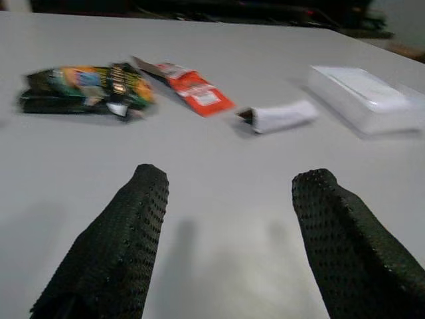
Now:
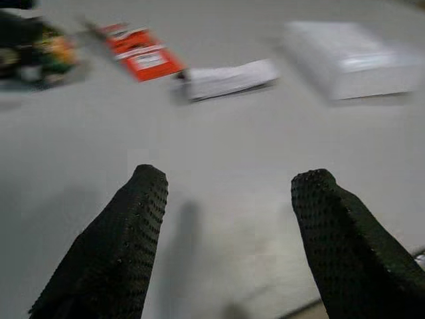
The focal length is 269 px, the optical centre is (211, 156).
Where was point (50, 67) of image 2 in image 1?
[135, 104]
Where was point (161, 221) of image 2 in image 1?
on the gripper
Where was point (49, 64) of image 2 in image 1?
[135, 102]
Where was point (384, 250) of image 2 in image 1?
on the gripper
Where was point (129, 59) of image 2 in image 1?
[189, 97]
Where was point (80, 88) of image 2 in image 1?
[155, 123]
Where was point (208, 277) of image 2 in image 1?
hidden
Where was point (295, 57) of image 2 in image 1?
[322, 97]
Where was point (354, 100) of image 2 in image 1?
[379, 134]
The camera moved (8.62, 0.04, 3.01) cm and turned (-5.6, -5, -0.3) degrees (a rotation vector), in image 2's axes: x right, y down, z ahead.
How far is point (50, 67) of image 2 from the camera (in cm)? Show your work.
In image 1: (135, 104)
Lens distortion: small
Corrected for the turn = (135, 104) rotated by (5.6, 5, 0.3) degrees = (159, 77)
Shift in x = 159 − 50 = 109 px
Pixels from centre = 159 − 211 = -52 px
Depth = (focal length × move right − pixels from centre × move ahead) / shift = (269 × 8.62 − (-52) × 3.01) / 109 = (2318.78 − (-156.52)) / 109 = 2475.3 / 109 = 22.7 cm
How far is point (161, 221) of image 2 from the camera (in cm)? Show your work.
In image 1: it moves with the camera, so can't triangulate
Depth by eye ≈ 9.4 cm
